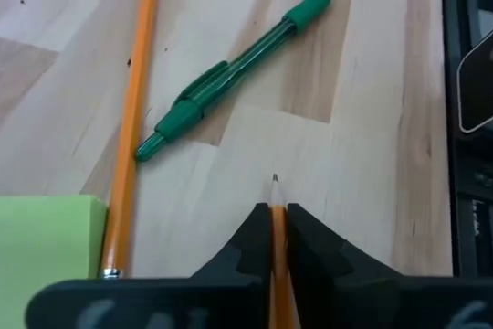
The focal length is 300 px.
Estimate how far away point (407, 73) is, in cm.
13.8
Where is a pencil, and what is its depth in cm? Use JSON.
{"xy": [117, 236], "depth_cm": 9.6}
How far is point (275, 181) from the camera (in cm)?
11.4
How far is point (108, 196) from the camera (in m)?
0.105
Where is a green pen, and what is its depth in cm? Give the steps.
Pixel: (201, 96)
Edge pixels: (218, 63), (236, 83)
Size in pixels = √((236 − 218)² + (83 − 63)²) = 27 px
True size ≈ 1.1 cm
Distance from the camera = focal length × true size ÷ size in pixels = 300 × 1.1 ÷ 27 = 12.2 cm
